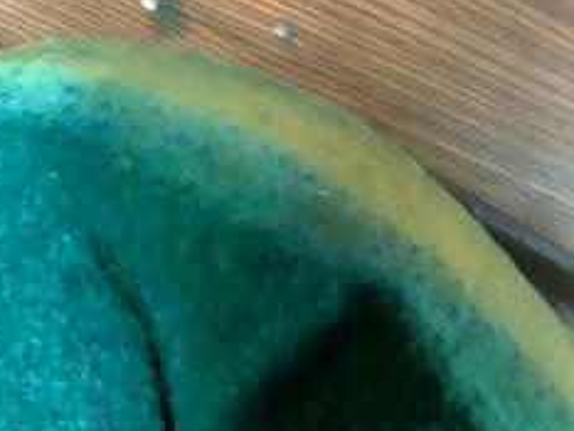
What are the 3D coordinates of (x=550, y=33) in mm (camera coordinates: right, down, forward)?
(75, -53, 244)

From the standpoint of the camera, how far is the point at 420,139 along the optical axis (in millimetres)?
244

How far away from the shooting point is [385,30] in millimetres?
232

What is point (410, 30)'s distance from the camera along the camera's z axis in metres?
0.23

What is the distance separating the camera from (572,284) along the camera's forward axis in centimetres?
26.9

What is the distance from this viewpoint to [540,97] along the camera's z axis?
25.0 centimetres

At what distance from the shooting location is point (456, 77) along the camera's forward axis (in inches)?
9.50

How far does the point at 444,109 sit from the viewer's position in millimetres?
243

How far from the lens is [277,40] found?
0.23 m

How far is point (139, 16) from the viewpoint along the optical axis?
0.21 metres
